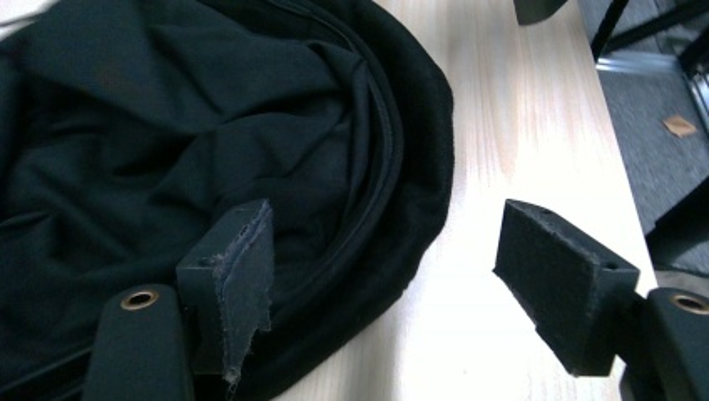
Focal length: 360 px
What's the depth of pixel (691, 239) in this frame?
About 0.378 m.
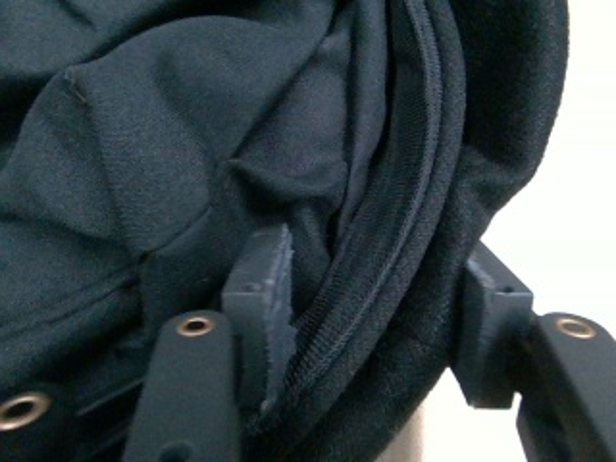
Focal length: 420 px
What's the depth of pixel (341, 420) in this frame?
About 0.080 m.
